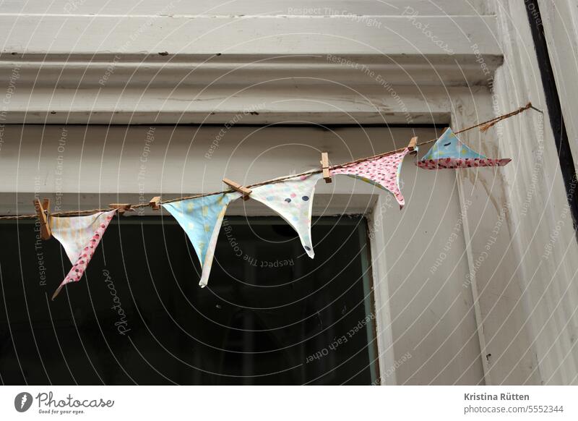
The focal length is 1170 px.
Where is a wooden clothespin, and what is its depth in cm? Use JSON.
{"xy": [43, 217], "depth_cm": 203.8}
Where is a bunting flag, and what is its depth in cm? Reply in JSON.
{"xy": [202, 224], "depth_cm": 206.2}
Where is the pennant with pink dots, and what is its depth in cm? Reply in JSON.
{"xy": [79, 240], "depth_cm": 207.0}
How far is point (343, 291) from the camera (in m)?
2.384
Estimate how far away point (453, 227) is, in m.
2.316
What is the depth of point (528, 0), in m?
2.305
